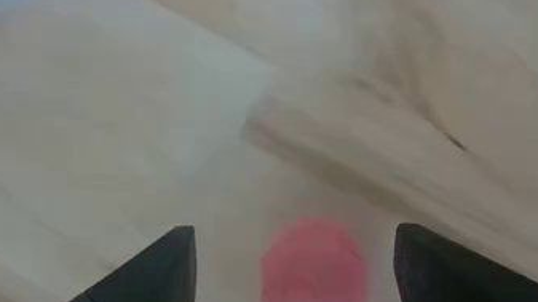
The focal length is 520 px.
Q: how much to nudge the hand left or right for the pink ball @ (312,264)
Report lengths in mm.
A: Right by 7 mm.
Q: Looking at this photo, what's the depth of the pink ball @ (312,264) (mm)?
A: Roughly 145 mm.
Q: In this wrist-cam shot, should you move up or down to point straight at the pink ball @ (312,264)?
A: Down.
